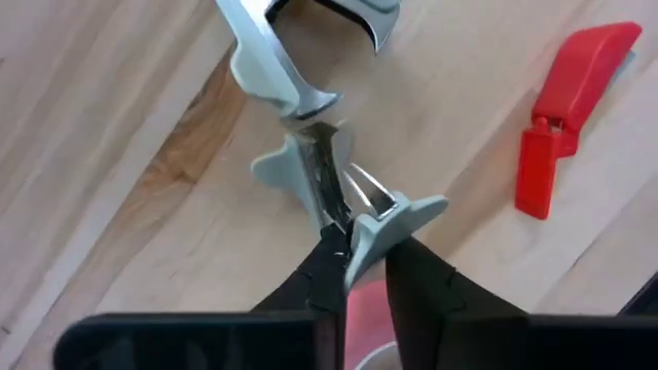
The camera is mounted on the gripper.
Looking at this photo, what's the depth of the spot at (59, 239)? 10 cm
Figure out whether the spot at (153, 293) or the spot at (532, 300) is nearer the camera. the spot at (153, 293)
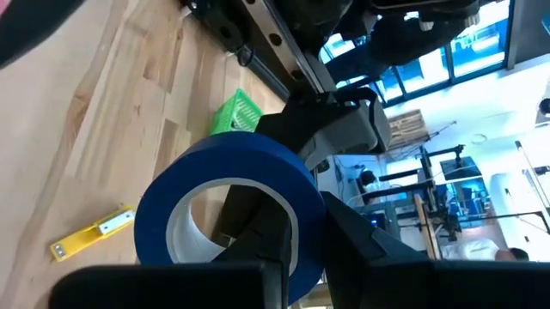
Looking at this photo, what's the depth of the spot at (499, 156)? 387 cm
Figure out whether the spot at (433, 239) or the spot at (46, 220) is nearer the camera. the spot at (46, 220)
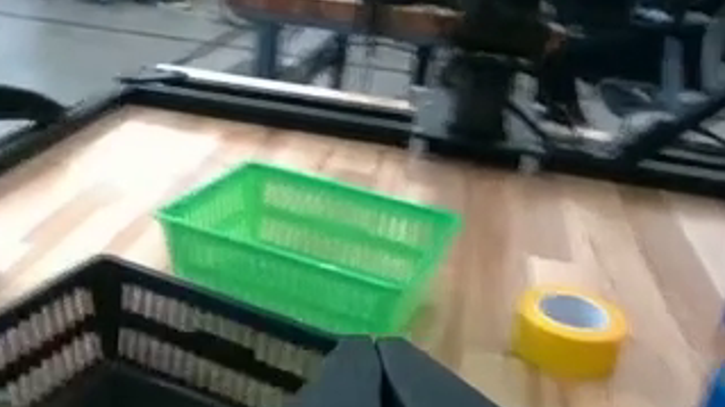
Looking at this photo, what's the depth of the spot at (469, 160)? 77 cm
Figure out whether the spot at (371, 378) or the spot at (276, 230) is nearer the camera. the spot at (371, 378)
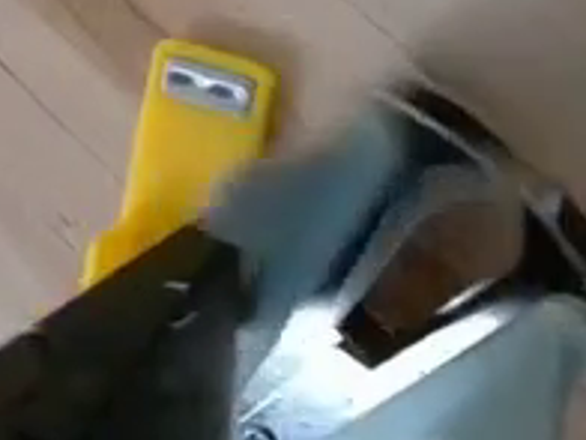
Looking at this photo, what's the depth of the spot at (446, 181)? 10 cm
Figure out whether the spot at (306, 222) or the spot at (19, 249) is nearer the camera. the spot at (306, 222)
